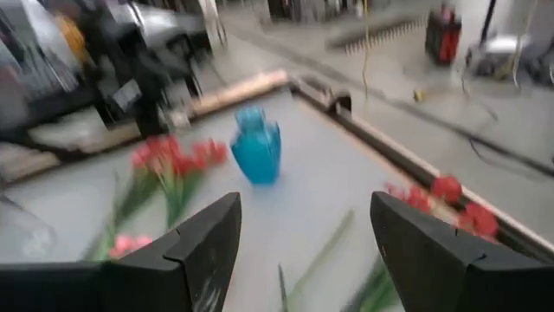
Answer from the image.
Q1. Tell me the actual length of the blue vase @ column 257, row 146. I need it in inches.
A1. I'd guess 5.4 in.

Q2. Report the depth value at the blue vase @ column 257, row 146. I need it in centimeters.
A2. Roughly 44.4 cm from the viewpoint.

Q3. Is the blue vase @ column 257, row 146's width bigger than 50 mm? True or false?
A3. True.

